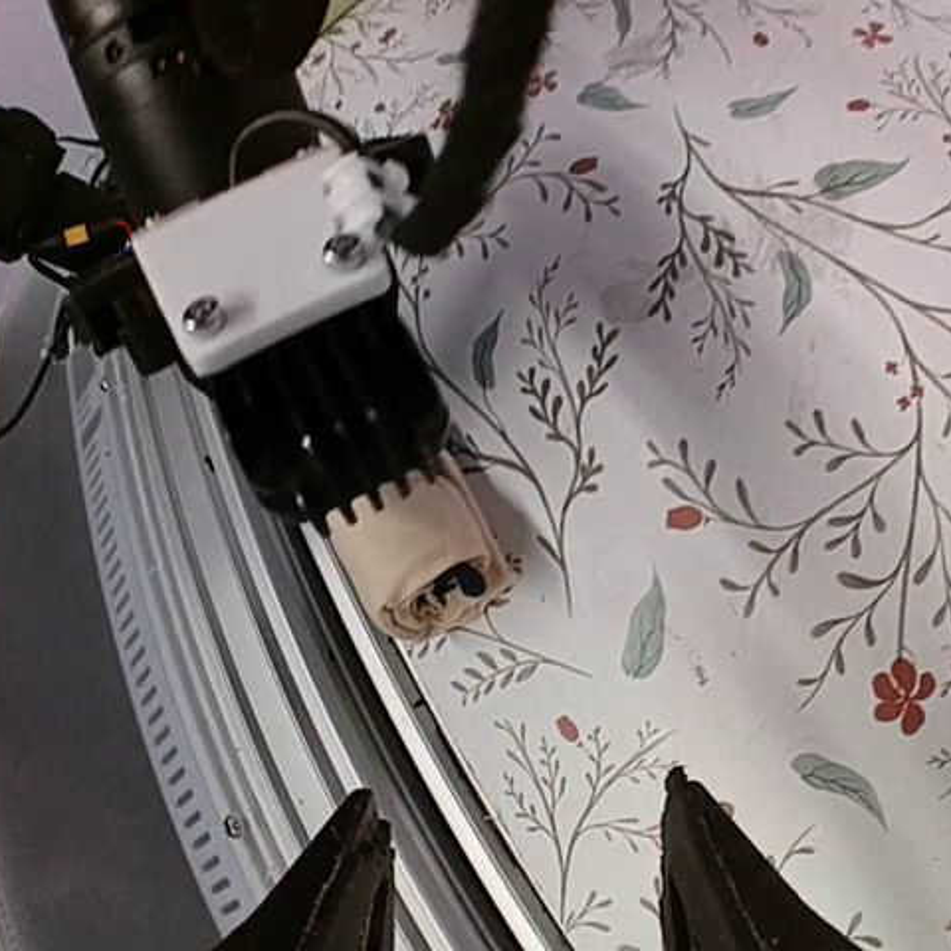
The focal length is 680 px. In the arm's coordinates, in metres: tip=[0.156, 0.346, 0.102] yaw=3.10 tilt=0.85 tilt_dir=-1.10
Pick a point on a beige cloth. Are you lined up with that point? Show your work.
Beige cloth: at (405, 545)
Spot straight below the gripper: (688, 738)
Offset right in the picture ≈ -0.064 m
Offset up in the picture ≈ 0.055 m
Picture right, in the arm's axes = (cos(yaw), sin(yaw)) = (cos(3.10), sin(3.10)) = (-0.999, 0.042)
Picture up, in the arm's axes = (-sin(yaw), cos(yaw)) = (-0.042, -0.999)
Move = offset right × picture right + offset up × picture up = -0.064 × (-0.999, 0.042) + 0.055 × (-0.042, -0.999) = (0.062, -0.058) m
Goal = tip + move = (0.156, 0.346) + (0.062, -0.058) = (0.218, 0.288) m
Length of the move = √(0.062² + (-0.058)²) = 0.085 m
Lined up (within 0.02 m)? 0.085 ≥ 0.02, so no
